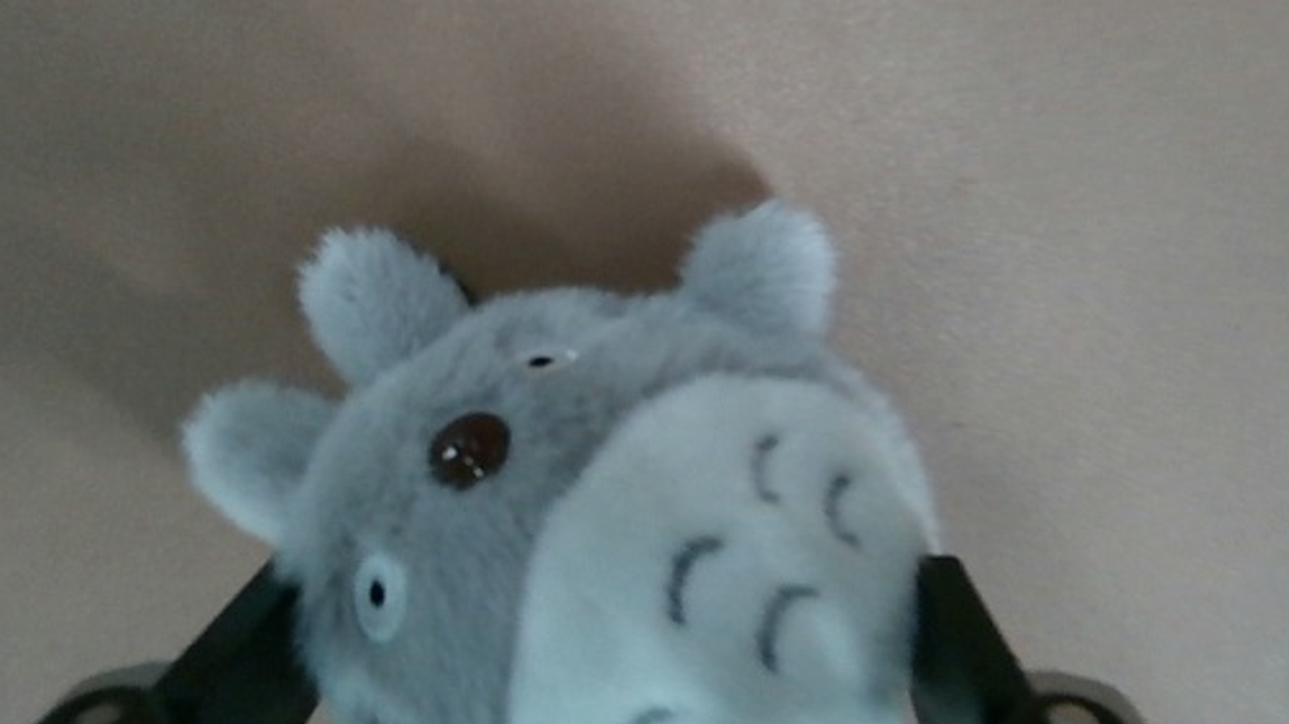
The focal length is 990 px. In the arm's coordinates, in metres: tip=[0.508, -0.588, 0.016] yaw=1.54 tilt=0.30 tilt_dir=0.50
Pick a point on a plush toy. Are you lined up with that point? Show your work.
Plush toy: at (602, 538)
Where the gripper would land: (605, 525)
Error right in the image ≈ -0.004 m
Error up in the image ≈ 0.042 m
Image right, in the arm's axes = (cos(yaw), sin(yaw)) = (cos(1.54), sin(1.54)) = (0.031, 1.000)
Image up, in the arm's axes = (-sin(yaw), cos(yaw)) = (-1.000, 0.031)
Move = error right * image right + error up * image up = -0.004 * (0.031, 1.000) + 0.042 * (-1.000, 0.031) = (-0.042, -0.003) m
New position = tip + move = (0.508, -0.588) + (-0.042, -0.003) = (0.466, -0.591) m
Length of the move = sqrt((-0.042)^2 + (-0.003)^2) = 0.042 m
Lined up (within 0.02 m)? 0.042 >= 0.02, so no
